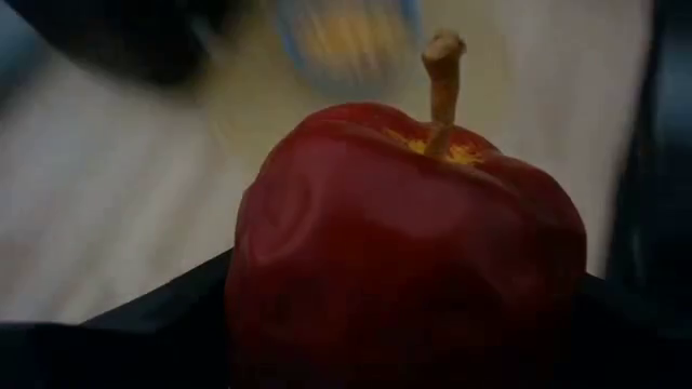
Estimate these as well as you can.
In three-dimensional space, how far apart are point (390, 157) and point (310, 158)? 1.6 centimeters
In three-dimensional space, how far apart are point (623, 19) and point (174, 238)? 57.2 centimeters
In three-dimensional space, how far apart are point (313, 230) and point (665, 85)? 49.2 centimeters
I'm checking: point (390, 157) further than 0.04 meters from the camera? Yes
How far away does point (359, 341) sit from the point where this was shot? 6.1 centimeters
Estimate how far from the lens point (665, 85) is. 37.9 centimeters
